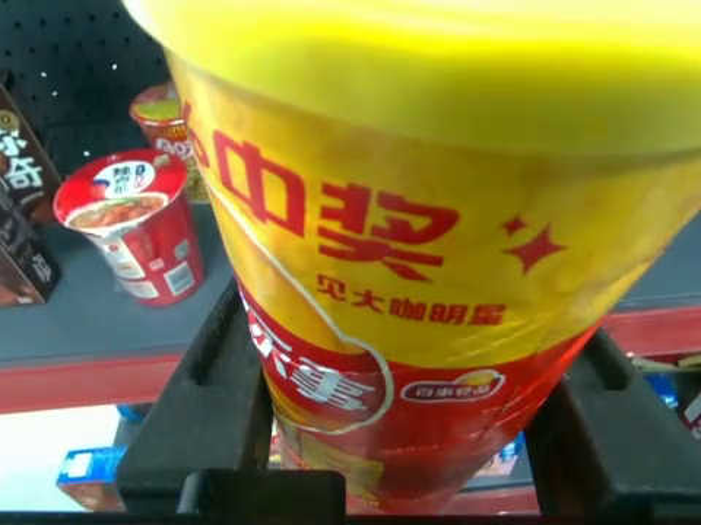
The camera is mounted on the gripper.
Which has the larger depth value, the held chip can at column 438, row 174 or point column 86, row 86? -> Point column 86, row 86.
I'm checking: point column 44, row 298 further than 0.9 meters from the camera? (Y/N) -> N.
